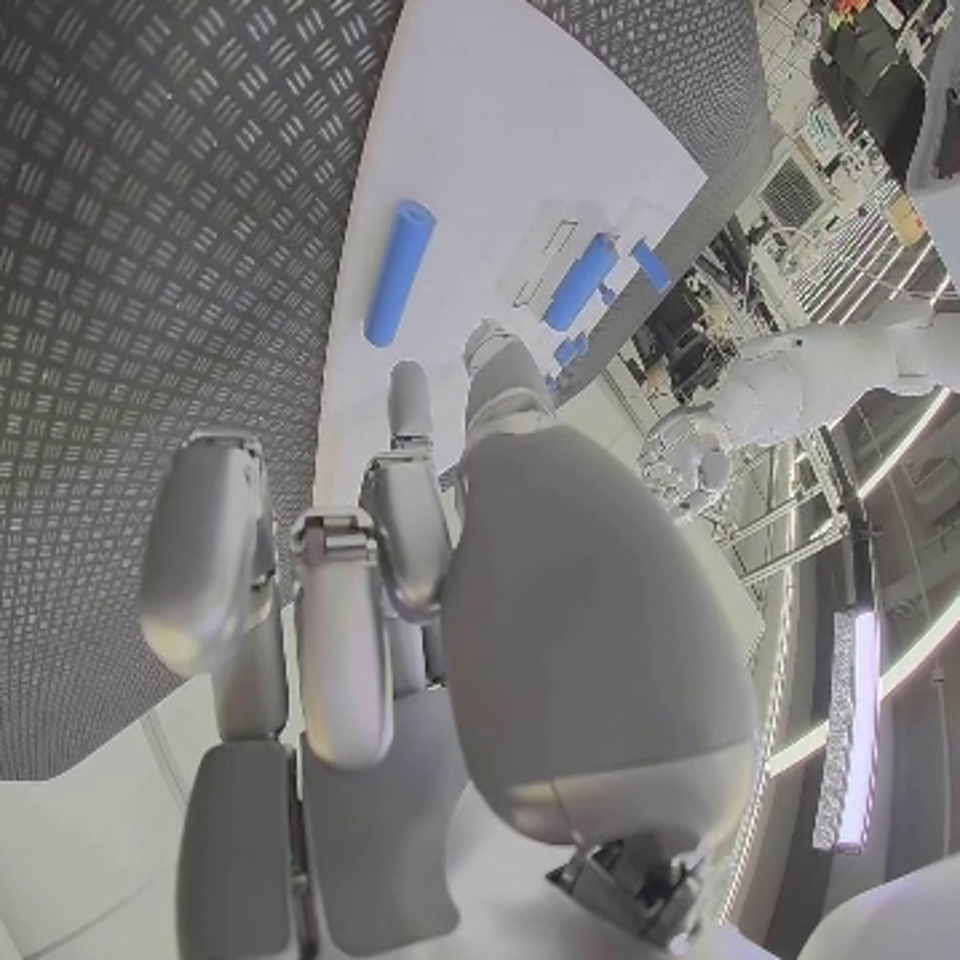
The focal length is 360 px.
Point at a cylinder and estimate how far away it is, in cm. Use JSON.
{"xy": [402, 271], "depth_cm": 13.9}
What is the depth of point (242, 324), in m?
0.118
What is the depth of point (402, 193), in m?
0.124
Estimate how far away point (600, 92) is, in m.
0.136
